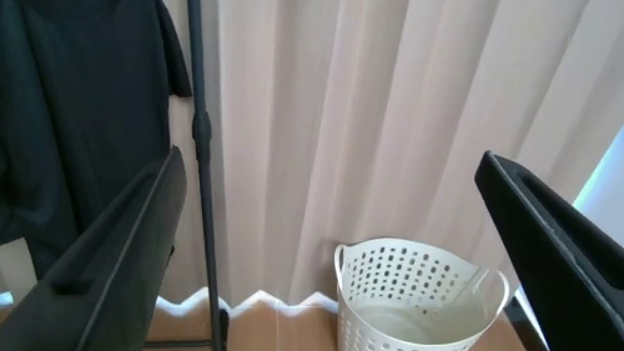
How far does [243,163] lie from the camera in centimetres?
97.6

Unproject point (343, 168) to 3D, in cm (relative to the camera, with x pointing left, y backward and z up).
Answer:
(-8.0, -101.9, 1.8)

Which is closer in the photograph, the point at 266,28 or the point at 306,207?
the point at 266,28

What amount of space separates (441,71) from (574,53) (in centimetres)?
27.9

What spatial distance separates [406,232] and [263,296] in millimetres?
530

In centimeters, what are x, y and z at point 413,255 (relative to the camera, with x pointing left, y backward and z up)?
(-32.9, -129.7, -26.0)

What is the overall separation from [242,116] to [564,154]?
0.823 meters

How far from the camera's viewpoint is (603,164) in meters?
1.040

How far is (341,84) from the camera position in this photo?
2.805 ft

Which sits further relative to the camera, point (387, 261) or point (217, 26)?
point (387, 261)

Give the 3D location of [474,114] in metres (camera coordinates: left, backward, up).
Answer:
(-0.371, -0.921, 0.139)

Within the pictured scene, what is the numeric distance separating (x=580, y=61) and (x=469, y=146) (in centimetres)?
28.3

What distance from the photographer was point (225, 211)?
3.432 feet

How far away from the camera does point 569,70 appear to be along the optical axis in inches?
34.13

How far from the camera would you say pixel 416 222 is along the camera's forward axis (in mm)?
1173

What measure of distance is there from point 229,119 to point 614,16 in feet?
2.641

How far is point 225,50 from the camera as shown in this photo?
77.6cm

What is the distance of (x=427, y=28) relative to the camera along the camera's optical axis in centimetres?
78.1

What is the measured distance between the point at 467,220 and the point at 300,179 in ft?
1.695

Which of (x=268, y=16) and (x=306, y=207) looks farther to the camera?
(x=306, y=207)

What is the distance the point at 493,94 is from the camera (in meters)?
0.890
